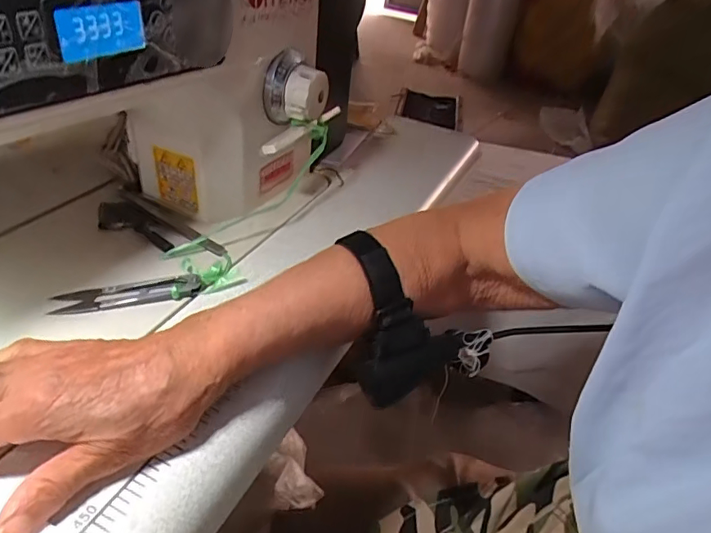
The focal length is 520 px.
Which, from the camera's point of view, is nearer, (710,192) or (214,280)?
(710,192)

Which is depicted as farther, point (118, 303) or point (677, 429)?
point (118, 303)

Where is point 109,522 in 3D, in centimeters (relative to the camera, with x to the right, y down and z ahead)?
(-11.7, 12.2, 24.6)

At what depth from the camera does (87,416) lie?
250 millimetres

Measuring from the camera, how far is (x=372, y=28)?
1.529m

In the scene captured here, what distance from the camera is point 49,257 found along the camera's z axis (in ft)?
1.319

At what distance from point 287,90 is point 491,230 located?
8.11 inches

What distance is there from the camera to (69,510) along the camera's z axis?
248 mm

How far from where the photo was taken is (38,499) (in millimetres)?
234

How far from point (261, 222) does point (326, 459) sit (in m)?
0.554

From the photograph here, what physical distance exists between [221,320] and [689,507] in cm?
23.9

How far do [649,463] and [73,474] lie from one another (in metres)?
0.268

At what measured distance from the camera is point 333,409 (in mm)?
901

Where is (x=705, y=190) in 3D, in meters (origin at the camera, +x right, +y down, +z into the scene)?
(0.135, -0.030, 0.199)

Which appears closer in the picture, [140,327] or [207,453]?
[207,453]

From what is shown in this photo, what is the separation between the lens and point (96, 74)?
0.933 feet

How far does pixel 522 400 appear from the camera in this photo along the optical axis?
886 mm

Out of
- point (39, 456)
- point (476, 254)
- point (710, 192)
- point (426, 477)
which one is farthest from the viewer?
point (426, 477)

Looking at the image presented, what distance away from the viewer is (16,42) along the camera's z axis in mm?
244

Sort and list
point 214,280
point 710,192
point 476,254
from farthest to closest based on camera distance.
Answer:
point 214,280 → point 476,254 → point 710,192

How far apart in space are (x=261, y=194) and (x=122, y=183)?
0.430 ft

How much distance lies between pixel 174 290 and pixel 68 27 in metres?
0.176

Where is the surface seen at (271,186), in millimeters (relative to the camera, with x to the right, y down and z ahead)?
(-78, -74, 481)
